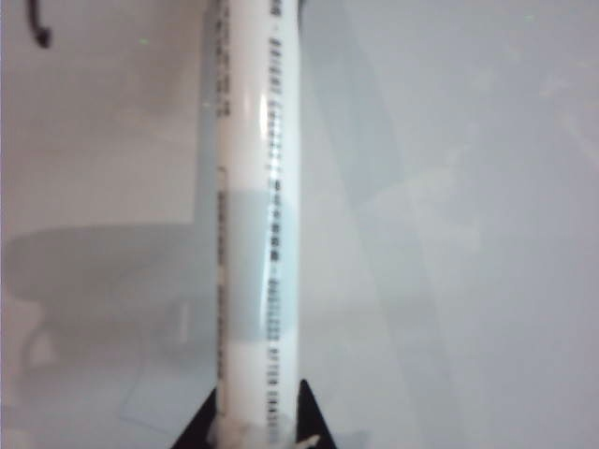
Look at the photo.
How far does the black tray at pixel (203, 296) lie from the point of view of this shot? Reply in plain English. I can't answer that: there isn't a black tray in the photo.
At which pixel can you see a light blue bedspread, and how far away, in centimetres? The camera can't see the light blue bedspread from here.
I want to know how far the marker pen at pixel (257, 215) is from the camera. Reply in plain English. The camera sees the marker pen at pixel (257, 215) at a depth of 7.8 centimeters.
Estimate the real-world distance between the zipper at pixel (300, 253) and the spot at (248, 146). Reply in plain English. I don't see the zipper anywhere in the frame.
